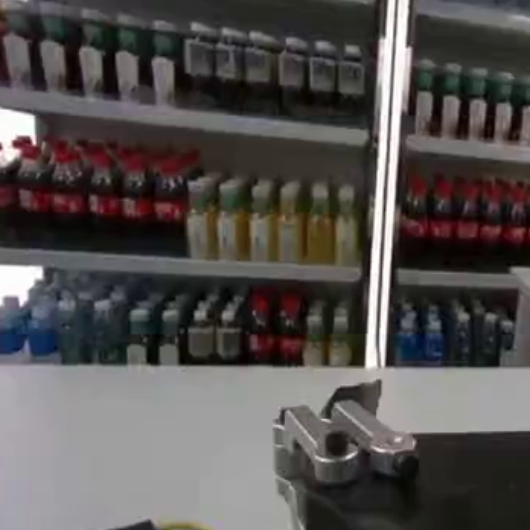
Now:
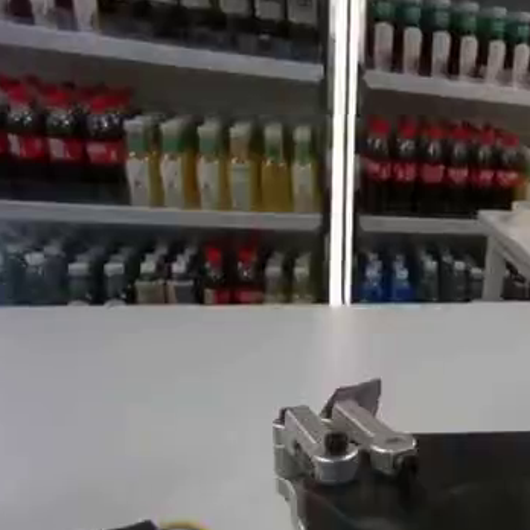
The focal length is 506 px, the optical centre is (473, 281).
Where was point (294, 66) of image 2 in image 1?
[341, 131]
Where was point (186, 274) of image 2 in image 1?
[234, 322]
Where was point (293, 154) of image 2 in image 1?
[337, 212]
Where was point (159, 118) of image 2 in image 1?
[218, 179]
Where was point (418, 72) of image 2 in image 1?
[455, 136]
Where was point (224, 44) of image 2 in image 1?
[280, 114]
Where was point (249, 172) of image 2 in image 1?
[296, 228]
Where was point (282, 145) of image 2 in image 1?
[327, 203]
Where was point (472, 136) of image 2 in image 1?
[506, 194]
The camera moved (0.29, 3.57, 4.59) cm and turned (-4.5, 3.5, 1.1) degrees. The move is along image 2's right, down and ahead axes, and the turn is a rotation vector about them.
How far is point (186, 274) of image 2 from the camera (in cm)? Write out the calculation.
Same point in image 1: (234, 322)
Lens distortion: small
Without the rotation = (234, 322) rotated by (4.5, -3.5, -1.1) degrees = (196, 288)
Parallax in y = 288 - 274 = 14 px
Pixels from centre = 288 - 281 = 7 px
Depth = (focal length * move down - pixels from centre * move ahead) / parallax = (506 * 3.57 - 7 * 4.59) / 14 = (1806.42 - 32.13) / 14 = 1774.29 / 14 = 126.7 cm
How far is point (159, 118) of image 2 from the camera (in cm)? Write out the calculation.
Same point in image 1: (218, 179)
Lens distortion: small
Without the rotation = (218, 179) rotated by (4.5, -3.5, -1.1) degrees = (170, 138)
Parallax in y = 138 - 118 = 20 px
Pixels from centre = 138 - 281 = -143 px
Depth = (focal length * move down - pixels from centre * move ahead) / parallax = (506 * 3.57 - (-143) * 4.59) / 20 = (1806.42 - (-656.37)) / 20 = 2462.79 / 20 = 123.1 cm
